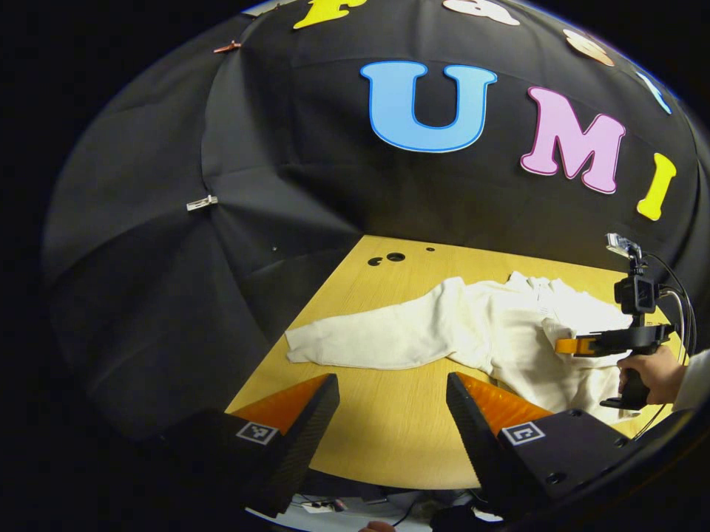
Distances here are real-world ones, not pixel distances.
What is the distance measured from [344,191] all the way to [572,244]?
76.8 centimetres

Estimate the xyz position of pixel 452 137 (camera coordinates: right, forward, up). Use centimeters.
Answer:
(22.2, 46.5, 36.2)

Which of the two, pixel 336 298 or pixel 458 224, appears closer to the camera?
pixel 336 298

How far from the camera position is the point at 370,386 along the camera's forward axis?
0.311 meters

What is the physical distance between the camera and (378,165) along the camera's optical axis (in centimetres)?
59.6

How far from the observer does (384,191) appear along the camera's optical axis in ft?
2.150

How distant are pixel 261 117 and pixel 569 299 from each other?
3.353 ft

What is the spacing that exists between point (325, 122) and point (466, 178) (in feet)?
1.380

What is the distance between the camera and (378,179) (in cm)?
63.1

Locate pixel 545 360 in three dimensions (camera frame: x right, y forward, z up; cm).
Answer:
(32.1, 27.9, -19.0)

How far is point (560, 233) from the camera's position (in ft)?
1.691

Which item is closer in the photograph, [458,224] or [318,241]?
[458,224]

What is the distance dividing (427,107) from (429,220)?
1.255ft

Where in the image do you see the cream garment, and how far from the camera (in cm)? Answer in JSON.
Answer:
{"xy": [497, 332], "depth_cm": 37.2}

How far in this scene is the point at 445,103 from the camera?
410 millimetres

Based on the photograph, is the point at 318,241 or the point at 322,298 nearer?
the point at 322,298

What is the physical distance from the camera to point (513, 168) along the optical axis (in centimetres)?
46.0

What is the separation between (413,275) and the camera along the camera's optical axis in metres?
0.598
